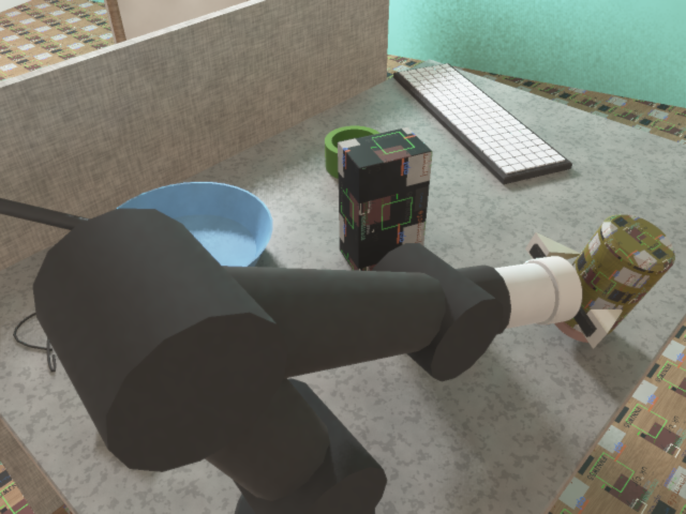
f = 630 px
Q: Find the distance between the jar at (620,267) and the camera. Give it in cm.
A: 64.3cm
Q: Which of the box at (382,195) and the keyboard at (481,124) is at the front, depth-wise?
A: the box
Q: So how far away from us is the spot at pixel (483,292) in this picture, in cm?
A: 58.0cm
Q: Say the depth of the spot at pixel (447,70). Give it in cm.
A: 130.7cm
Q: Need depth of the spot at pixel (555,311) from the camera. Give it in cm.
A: 64.6cm
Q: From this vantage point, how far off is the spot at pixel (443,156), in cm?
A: 107.6cm
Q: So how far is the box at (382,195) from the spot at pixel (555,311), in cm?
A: 24.7cm
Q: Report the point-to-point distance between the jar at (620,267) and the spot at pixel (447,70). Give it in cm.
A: 77.8cm
